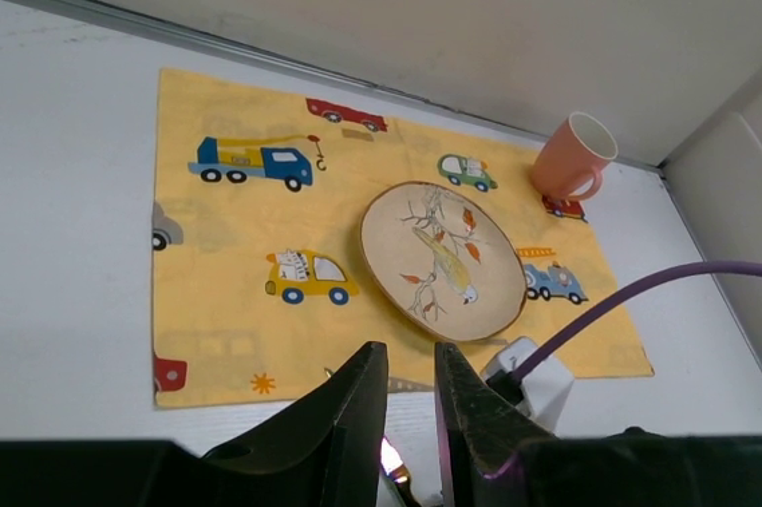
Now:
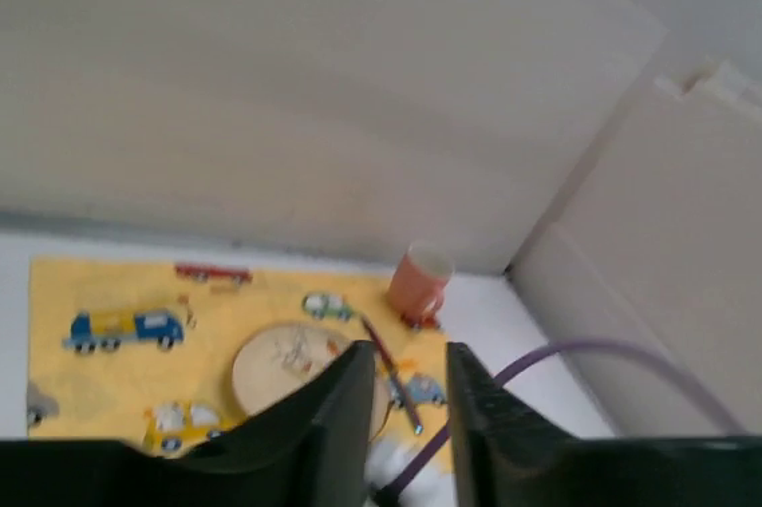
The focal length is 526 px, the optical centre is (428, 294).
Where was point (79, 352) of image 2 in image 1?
[205, 179]
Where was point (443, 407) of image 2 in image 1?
[580, 305]
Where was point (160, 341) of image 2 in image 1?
[287, 181]
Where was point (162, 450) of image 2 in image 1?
[283, 303]
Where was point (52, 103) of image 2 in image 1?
out of view
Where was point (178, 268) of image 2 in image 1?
[310, 103]
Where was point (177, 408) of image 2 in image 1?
[301, 257]
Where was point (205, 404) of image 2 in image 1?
[330, 258]
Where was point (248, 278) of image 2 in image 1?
[383, 127]
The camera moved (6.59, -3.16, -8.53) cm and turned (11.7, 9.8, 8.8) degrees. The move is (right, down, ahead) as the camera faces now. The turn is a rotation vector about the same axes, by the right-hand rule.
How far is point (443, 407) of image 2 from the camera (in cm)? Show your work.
In image 1: (580, 305)
Lens distortion: small
With the camera's turn undone = (580, 305) rotated by (-11.7, -9.8, -8.8) degrees = (497, 395)
Parallax in x = 497 - 443 = 54 px
Pixels from centre = 497 - 428 = 69 px
Depth = (focal length · move right - pixels from centre · move ahead) / parallax = (526 · 6.59 - 69 · (-8.53)) / 54 = (3466.34 - (-588.57)) / 54 = 4054.91 / 54 = 75.1 cm
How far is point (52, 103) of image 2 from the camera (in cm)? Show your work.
In image 1: out of view, so can't triangulate
Depth by eye ≈ 56.8 cm
